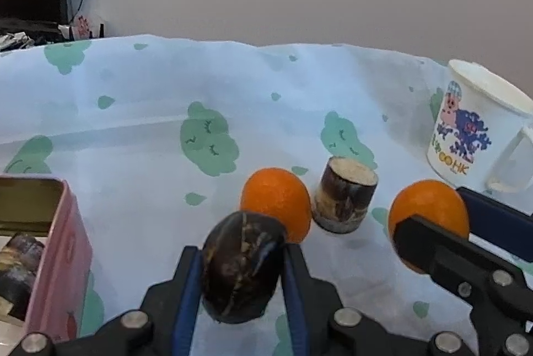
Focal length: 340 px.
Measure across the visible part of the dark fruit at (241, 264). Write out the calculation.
Physical span ~ 4.1 cm
Endpoints: (234, 324), (249, 211)
Span in the image = sqrt((249 - 234)**2 + (324 - 211)**2) = 114 px
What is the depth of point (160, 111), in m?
0.262
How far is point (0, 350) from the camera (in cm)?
11.2
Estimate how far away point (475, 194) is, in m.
0.124
